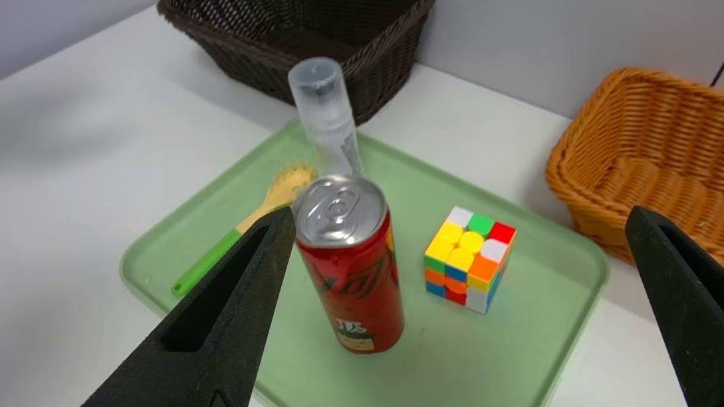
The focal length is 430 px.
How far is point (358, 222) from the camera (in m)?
0.236
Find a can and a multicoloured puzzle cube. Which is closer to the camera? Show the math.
Can: at (342, 217), depth ~ 23.8 cm
Multicoloured puzzle cube: at (467, 255), depth ~ 33.1 cm
Compare the depths: 23.8 < 33.1
Answer: can
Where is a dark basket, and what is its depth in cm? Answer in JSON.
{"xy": [286, 30], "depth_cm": 62.5}
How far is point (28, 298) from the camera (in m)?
0.385
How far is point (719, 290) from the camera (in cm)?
8.9
